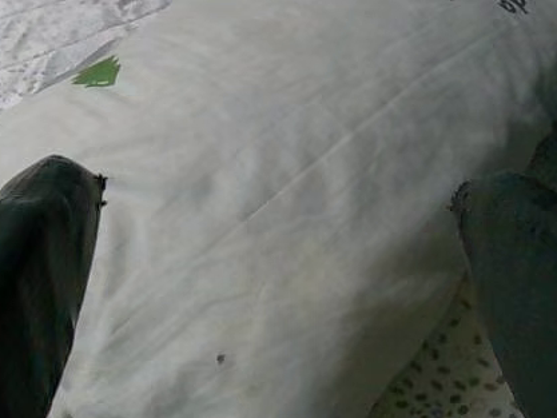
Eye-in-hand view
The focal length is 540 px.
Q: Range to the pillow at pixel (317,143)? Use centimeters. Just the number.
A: 32.5
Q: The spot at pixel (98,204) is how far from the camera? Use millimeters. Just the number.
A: 102
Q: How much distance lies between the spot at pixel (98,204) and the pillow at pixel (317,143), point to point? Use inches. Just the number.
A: 9.2
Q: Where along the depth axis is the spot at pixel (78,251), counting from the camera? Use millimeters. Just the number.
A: 89
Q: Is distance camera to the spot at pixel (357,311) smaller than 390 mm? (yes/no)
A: Yes
